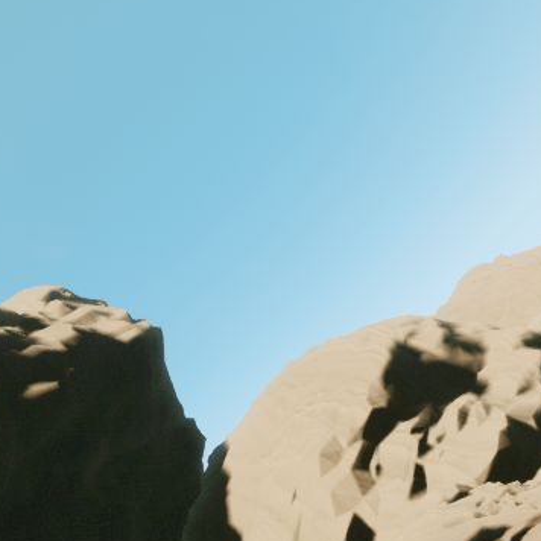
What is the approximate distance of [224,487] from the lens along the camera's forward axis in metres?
23.7

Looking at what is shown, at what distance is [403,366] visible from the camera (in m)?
23.5

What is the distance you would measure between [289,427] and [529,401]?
10.6m

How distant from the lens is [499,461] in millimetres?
17671

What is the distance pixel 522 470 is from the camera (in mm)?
17979

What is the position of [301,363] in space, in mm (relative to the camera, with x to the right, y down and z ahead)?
(1612, 5303, 26663)

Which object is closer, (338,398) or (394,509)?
(394,509)

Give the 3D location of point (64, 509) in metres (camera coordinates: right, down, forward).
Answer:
(-10.52, 12.29, 22.73)

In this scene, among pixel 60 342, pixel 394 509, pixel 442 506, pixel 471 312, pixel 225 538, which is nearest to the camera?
pixel 442 506

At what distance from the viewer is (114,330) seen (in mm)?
36567

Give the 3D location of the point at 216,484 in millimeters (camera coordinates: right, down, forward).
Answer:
(-2847, 11221, 24128)

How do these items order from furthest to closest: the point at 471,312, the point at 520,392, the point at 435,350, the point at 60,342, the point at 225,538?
the point at 471,312
the point at 60,342
the point at 435,350
the point at 520,392
the point at 225,538

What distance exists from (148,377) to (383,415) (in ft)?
66.4

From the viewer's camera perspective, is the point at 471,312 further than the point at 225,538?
Yes

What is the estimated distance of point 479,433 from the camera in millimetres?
18927

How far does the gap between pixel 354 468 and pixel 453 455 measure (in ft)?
11.9

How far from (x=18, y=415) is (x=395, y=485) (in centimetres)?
1894

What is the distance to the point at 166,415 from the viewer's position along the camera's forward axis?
34.6m

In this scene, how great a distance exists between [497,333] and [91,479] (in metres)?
24.0

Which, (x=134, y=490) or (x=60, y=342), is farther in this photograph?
(x=60, y=342)

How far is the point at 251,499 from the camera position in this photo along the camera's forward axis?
840 inches

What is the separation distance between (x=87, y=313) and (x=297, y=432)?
23863 mm

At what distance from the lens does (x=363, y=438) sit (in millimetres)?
19605
